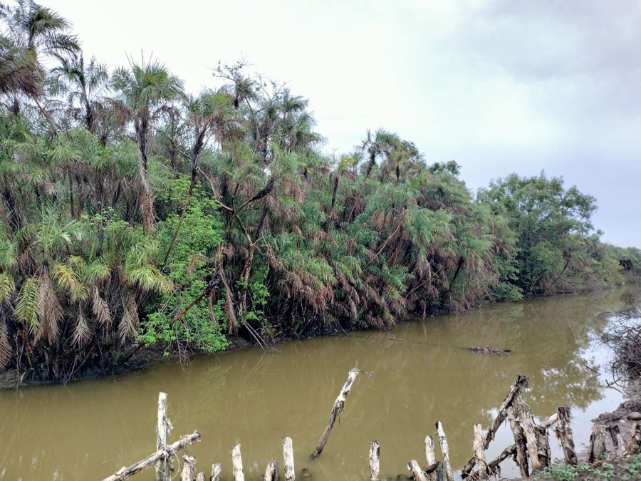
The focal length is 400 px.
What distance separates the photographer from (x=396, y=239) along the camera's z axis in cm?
1784

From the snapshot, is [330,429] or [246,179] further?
[246,179]

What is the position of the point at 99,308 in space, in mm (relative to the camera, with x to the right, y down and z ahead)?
(-4960, 1517, 8898)

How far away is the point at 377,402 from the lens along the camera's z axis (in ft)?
29.7

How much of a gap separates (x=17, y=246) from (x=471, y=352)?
44.3 ft

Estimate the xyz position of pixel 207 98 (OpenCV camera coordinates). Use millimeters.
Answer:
(-3032, -3807, 10656)

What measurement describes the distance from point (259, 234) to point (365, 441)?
7647 mm

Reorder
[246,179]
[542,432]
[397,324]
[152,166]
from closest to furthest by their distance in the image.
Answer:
1. [542,432]
2. [152,166]
3. [246,179]
4. [397,324]

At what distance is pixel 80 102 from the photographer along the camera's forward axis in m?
11.0

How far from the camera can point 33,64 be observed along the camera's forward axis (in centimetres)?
817

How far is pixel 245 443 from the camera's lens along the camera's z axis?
691 cm

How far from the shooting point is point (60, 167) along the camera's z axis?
9555 millimetres

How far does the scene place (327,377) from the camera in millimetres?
11250

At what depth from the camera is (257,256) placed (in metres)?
13.6

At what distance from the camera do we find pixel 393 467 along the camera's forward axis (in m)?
5.96

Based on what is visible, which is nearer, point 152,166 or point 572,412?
point 572,412

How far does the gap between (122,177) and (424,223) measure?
1191cm

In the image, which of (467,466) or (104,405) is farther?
(104,405)

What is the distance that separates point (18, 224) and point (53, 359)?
11.0ft

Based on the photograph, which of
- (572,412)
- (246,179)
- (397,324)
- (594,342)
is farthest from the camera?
(397,324)

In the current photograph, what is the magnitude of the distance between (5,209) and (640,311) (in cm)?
1954

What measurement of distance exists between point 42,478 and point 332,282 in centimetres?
955

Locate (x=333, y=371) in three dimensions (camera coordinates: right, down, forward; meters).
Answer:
(0.39, 3.89, 11.77)
